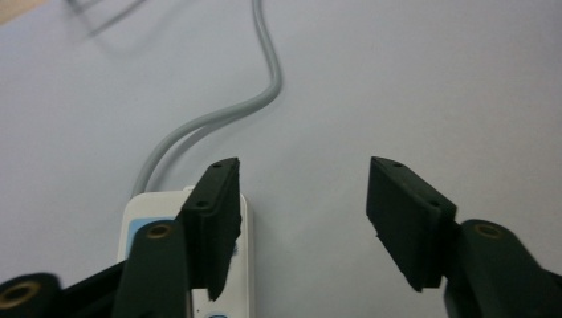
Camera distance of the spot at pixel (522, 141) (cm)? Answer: It's about 20.1 centimeters away.
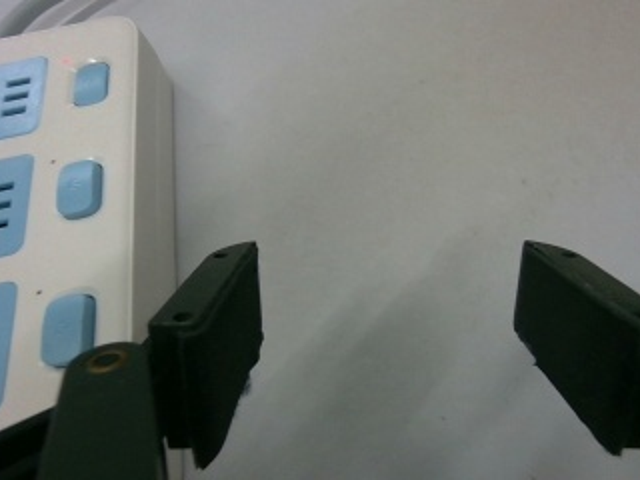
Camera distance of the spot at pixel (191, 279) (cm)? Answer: It's about 8.1 centimeters away.
